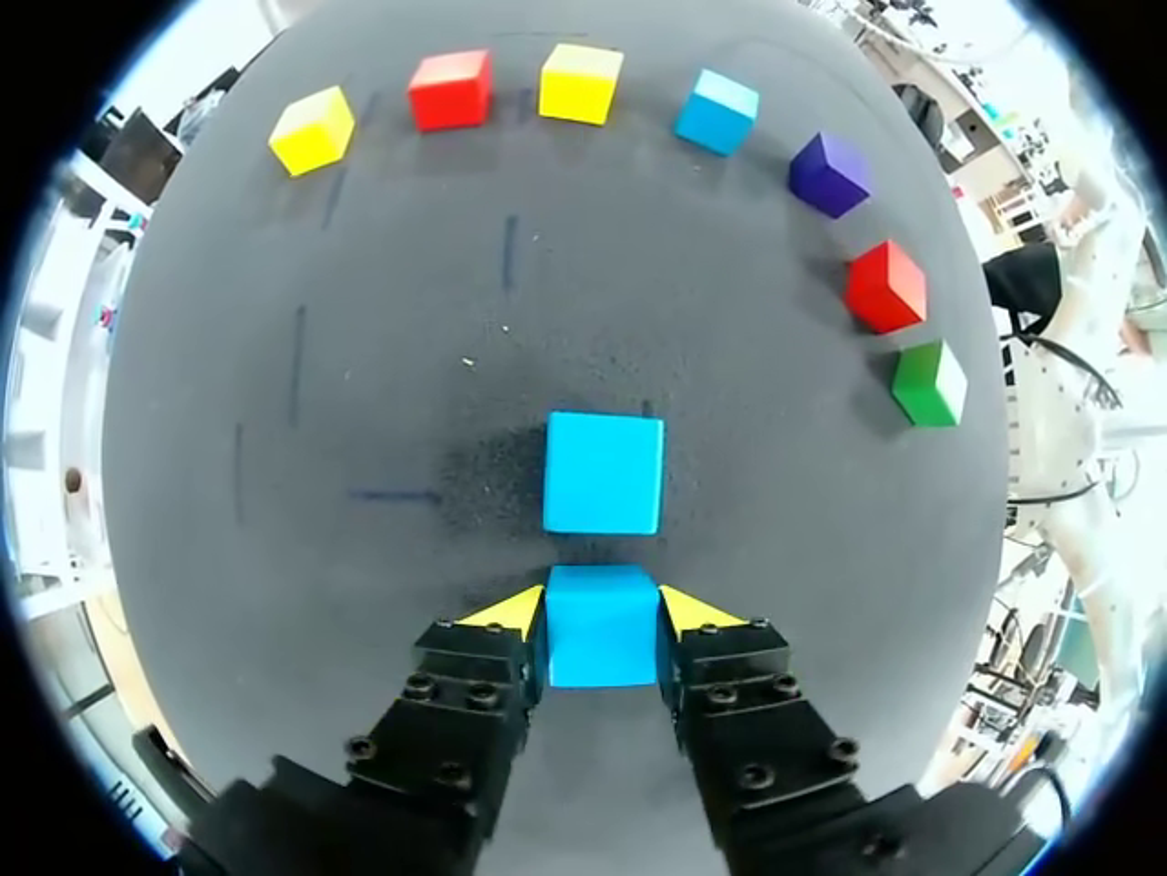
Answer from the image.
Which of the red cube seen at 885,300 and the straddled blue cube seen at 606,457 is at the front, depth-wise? straddled blue cube
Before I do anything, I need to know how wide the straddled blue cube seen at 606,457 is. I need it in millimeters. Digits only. 30
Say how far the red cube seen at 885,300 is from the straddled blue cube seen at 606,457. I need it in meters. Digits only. 0.145
